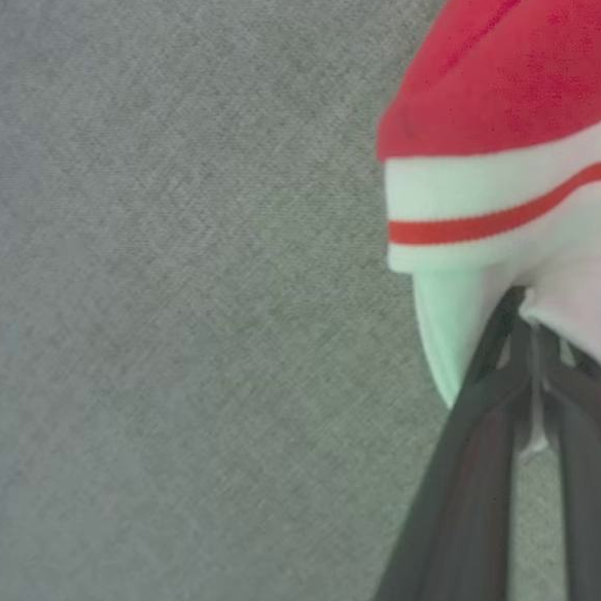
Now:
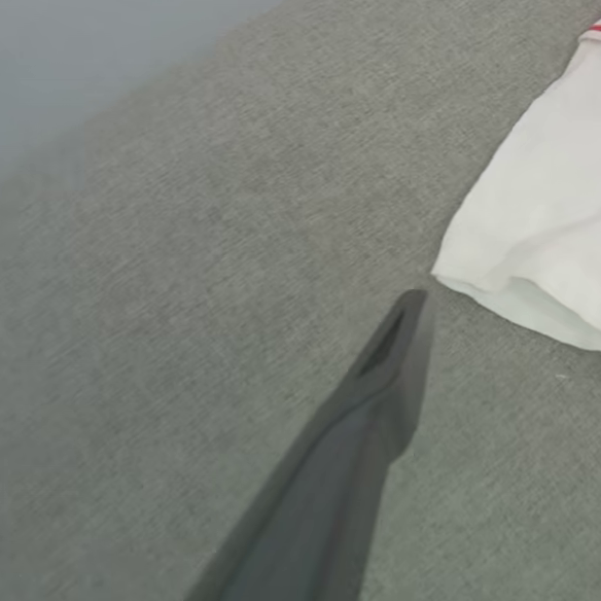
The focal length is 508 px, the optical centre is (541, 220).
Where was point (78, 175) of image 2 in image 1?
out of view
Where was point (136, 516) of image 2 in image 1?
[336, 132]
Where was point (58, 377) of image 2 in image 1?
[219, 7]
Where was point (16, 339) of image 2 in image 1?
out of view
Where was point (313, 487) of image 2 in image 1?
on the gripper
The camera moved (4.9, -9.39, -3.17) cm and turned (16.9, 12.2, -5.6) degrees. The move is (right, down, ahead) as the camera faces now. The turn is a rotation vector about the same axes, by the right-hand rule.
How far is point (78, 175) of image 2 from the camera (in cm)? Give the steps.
In image 1: out of view, so can't triangulate
Estimated depth ≈ 21.3 cm
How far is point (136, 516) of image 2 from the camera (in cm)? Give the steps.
In image 1: (336, 132)
Lens distortion: too large to triangulate
Estimated depth ≈ 17.1 cm
